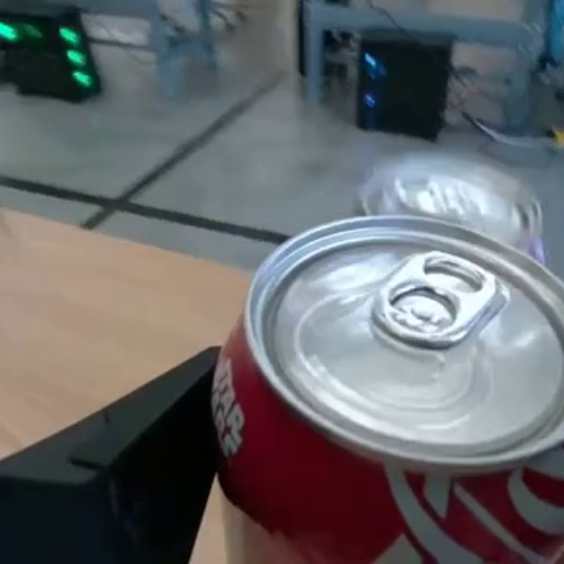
The straight-line distance between the gripper tips and the canned beverage at (x=409, y=376) is 1.3 in.
